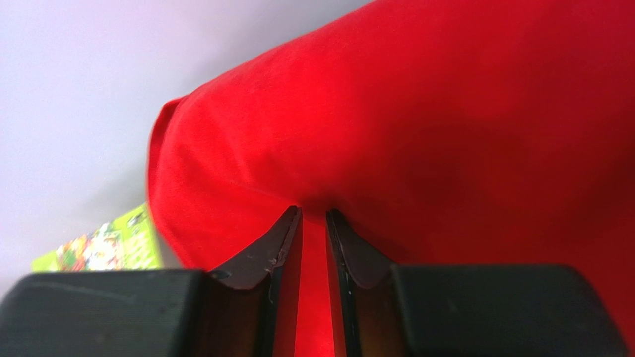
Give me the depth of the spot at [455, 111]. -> 13.6 cm
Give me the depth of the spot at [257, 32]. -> 21.8 cm
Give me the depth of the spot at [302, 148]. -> 15.4 cm
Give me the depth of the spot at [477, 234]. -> 13.7 cm
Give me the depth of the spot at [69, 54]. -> 19.0 cm
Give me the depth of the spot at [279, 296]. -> 7.6 cm
